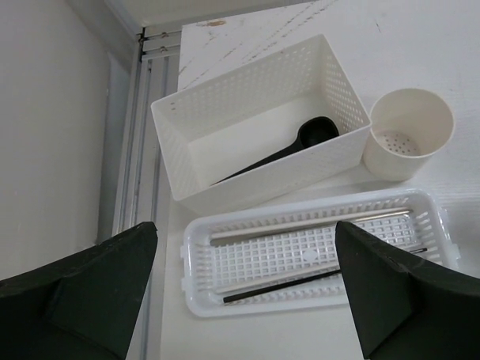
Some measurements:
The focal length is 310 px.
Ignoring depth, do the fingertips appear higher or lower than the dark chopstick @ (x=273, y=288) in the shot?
Higher
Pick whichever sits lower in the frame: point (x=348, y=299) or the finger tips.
Point (x=348, y=299)
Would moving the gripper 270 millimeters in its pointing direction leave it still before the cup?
No
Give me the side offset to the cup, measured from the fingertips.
186 millimeters right
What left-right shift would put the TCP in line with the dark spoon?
83 millimeters right
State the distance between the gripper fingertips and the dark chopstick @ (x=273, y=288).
Around 216 millimeters
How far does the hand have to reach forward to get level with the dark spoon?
Around 213 millimeters
